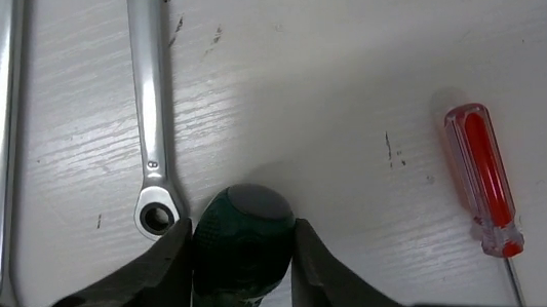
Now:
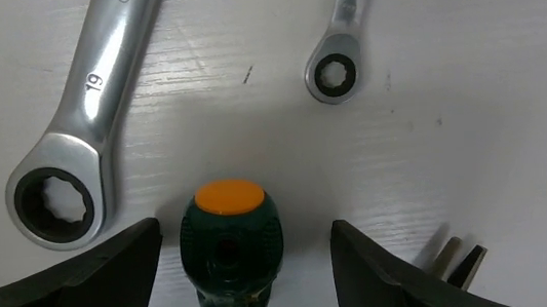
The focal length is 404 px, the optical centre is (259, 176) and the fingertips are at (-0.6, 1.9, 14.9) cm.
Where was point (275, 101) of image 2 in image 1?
[124, 238]
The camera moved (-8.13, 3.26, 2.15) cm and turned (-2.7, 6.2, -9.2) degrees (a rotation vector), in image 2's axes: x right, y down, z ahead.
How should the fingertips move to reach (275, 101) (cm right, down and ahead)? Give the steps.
Match in image 1: (124, 238)
Lens distortion: small
Corrected for the turn = (124, 238) rotated by (2.7, -6.2, 9.2) degrees = (67, 194)
Shift in x = 67 − 275 = -208 px
Pixels from centre = 67 − 259 = -192 px
Depth = (focal length × move right − pixels from centre × move ahead) ÷ shift = (404 × (-8.13) − (-192) × 2.15) ÷ (-208) = (-3284.52 − (-412.8)) ÷ (-208) = -2871.72 ÷ (-208) = 13.8 cm
Right of the camera = (x − centre x) × depth ÷ focal length = (275 − 259) × 13.8 ÷ 404 = 0.5 cm
Down from the camera = (y − centre y) × depth ÷ focal length = (101 − 176) × 13.8 ÷ 404 = -2.6 cm
From the fingertips = (right, down, depth) − fingertips = (0.5, -2.6, 13.8) − (-0.6, 1.9, 14.9) = (1.1, -4.5, -1.1) cm
Would closing now pinch that exact spot? no
